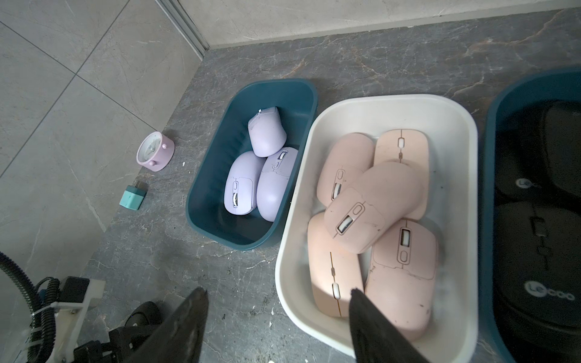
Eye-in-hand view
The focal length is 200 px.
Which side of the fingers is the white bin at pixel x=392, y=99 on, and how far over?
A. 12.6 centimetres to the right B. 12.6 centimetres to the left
A

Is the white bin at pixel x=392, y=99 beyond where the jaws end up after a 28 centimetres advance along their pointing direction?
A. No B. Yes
A

